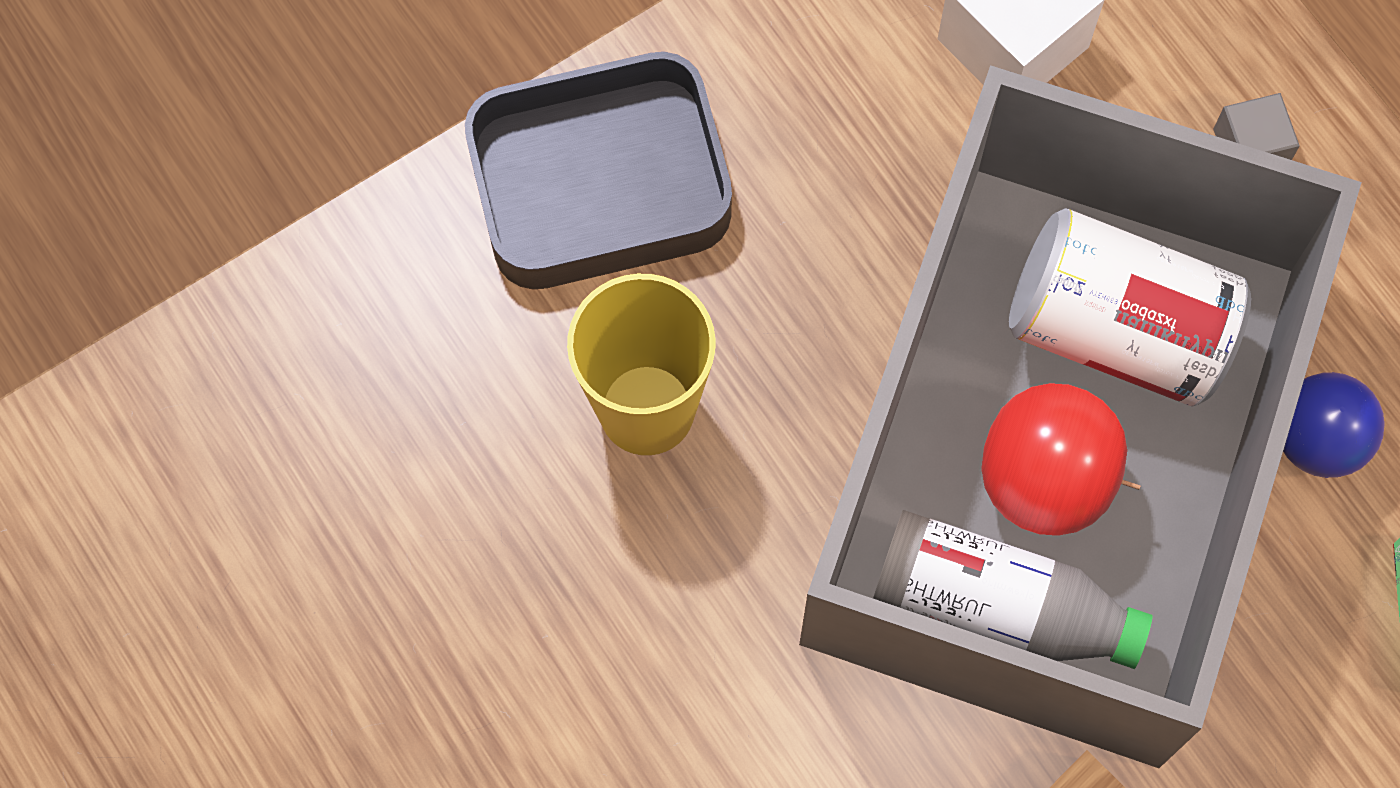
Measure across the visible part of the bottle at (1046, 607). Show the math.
Actual size ≈ 14.0 cm
Endpoints: (887, 554), (1145, 641)
Size in pixels = sqrt((1145 - 887)^2 + (641 - 554)^2) = 272 px
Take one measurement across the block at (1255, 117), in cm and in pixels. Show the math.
Actual size ≈ 4.1 cm
Endpoints: (1223, 107), (1293, 129)
Size in pixels = sqrt((1293 - 1223)^2 + (129 - 107)^2) = 73 px
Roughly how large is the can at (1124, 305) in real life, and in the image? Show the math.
Actual size ≈ 12.1 cm
Endpoints: (1024, 266), (1237, 349)
Size in pixels = sqrt((1237 - 1024)^2 + (349 - 266)^2) = 229 px
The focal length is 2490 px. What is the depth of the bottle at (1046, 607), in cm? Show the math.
Distance from the camera = focal length * actual size / size in pixels = 2490 * 14.0 / 272 = 128.2 cm
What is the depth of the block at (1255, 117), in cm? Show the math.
Distance from the camera = focal length * actual size / size in pixels = 2490 * 4.1 / 73 = 139.8 cm
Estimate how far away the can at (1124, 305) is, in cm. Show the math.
Distance from the camera = focal length * actual size / size in pixels = 2490 * 12.1 / 229 = 131.6 cm
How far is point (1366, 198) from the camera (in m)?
1.410
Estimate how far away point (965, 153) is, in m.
1.290
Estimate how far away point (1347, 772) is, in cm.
131.1
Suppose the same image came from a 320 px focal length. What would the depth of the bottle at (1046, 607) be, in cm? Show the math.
Distance from the camera = focal length * actual size / size in pixels = 320 * 14.0 / 272 = 16.5 cm
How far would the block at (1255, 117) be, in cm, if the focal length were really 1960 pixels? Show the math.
Distance from the camera = focal length * actual size / size in pixels = 1960 * 4.1 / 73 = 110.1 cm
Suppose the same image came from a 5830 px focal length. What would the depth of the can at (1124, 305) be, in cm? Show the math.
Distance from the camera = focal length * actual size / size in pixels = 5830 * 12.1 / 229 = 308.0 cm
